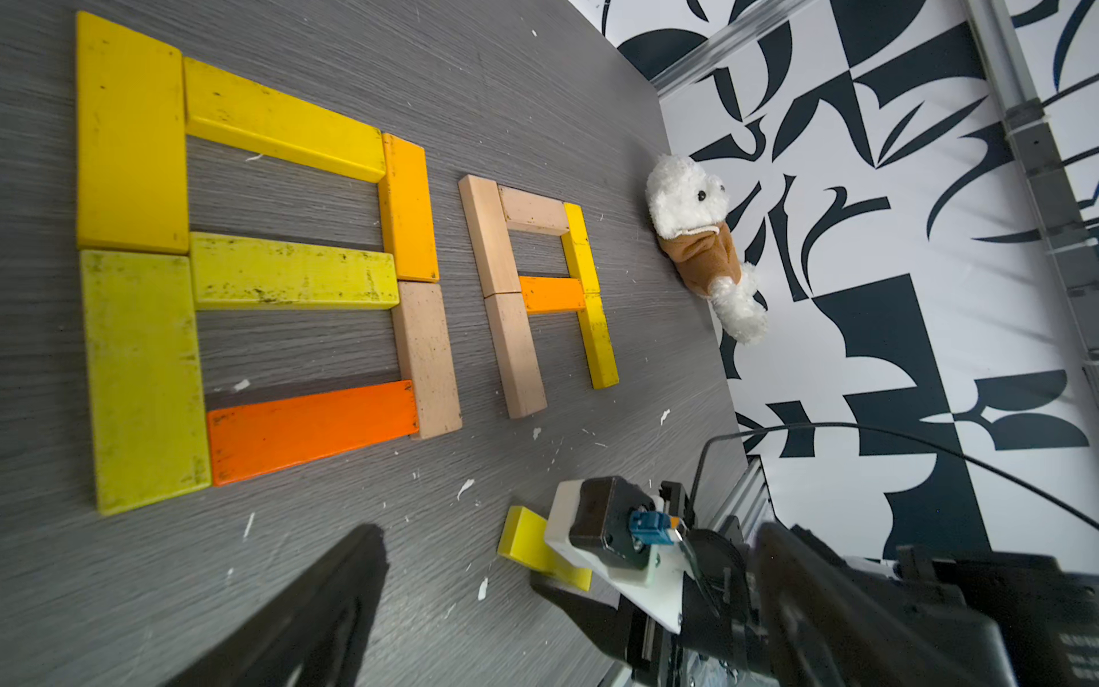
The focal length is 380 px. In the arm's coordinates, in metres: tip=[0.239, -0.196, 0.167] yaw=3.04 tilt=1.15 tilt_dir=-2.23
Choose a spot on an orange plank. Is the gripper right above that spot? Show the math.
Orange plank: pixel (265, 437)
Where the gripper would land: (320, 532)
Offset right in the picture ≈ -0.036 m
Offset up in the picture ≈ 0.036 m
Picture right, in the arm's axes = (cos(yaw), sin(yaw)) = (cos(3.04), sin(3.04)) = (-0.995, 0.101)
Picture up, in the arm's axes = (-sin(yaw), cos(yaw)) = (-0.101, -0.995)
Move = offset right * picture right + offset up * picture up = -0.036 * (-0.995, 0.101) + 0.036 * (-0.101, -0.995) = (0.032, -0.039) m
New position = tip + move = (0.239, -0.196) + (0.032, -0.039) = (0.271, -0.235) m
Length of the move = sqrt(0.032^2 + (-0.039)^2) = 0.050 m
Lined up (within 0.02 m)? 0.050 >= 0.02, so no
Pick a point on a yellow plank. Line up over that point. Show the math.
Yellow plank: pixel (238, 113)
Where the gripper would land: (320, 532)
Offset right in the picture ≈ -0.084 m
Offset up in the picture ≈ 0.173 m
Picture right, in the arm's axes = (cos(yaw), sin(yaw)) = (cos(3.04), sin(3.04)) = (-0.995, 0.101)
Picture up, in the arm's axes = (-sin(yaw), cos(yaw)) = (-0.101, -0.995)
Move = offset right * picture right + offset up * picture up = -0.084 * (-0.995, 0.101) + 0.173 * (-0.101, -0.995) = (0.066, -0.181) m
New position = tip + move = (0.239, -0.196) + (0.066, -0.181) = (0.305, -0.377) m
Length of the move = sqrt(0.066^2 + (-0.181)^2) = 0.193 m
Lined up before moving (within 0.02 m)? 0.193 >= 0.02, so no
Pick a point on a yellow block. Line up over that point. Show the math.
Yellow block: pixel (131, 141)
Where the gripper would land: (320, 532)
Offset right in the picture ≈ -0.108 m
Offset up in the picture ≈ 0.136 m
Picture right, in the arm's axes = (cos(yaw), sin(yaw)) = (cos(3.04), sin(3.04)) = (-0.995, 0.101)
Picture up, in the arm's axes = (-sin(yaw), cos(yaw)) = (-0.101, -0.995)
Move = offset right * picture right + offset up * picture up = -0.108 * (-0.995, 0.101) + 0.136 * (-0.101, -0.995) = (0.094, -0.146) m
New position = tip + move = (0.239, -0.196) + (0.094, -0.146) = (0.333, -0.342) m
Length of the move = sqrt(0.094^2 + (-0.146)^2) = 0.174 m
Lined up before moving (within 0.02 m)? 0.174 >= 0.02, so no
